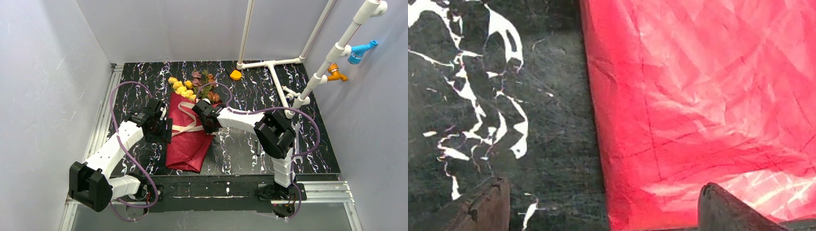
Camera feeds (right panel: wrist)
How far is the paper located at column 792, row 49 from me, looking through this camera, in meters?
0.191 meters.
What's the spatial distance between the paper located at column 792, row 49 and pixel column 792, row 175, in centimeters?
5.5 centimeters.
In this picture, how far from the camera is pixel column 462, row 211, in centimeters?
11.1 centimeters.
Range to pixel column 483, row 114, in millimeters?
237 millimeters.
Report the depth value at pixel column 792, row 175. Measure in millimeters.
209 millimeters.
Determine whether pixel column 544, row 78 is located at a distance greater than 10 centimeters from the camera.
Yes.
